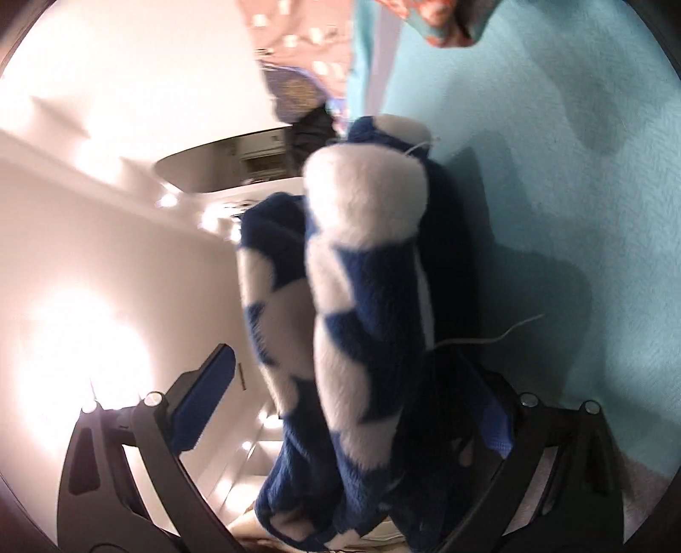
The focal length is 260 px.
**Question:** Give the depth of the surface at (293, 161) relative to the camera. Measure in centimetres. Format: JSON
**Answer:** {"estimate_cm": 138.2}

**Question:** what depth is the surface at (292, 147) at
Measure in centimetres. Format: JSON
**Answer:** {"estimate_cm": 132.4}

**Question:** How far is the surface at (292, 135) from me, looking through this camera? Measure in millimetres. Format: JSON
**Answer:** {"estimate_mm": 1290}

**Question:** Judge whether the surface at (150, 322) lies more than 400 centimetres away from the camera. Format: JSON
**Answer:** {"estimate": false}

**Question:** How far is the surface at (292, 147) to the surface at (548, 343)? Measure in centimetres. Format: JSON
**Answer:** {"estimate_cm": 147.4}

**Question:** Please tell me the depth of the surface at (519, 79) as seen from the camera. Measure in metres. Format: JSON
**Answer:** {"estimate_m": 0.064}

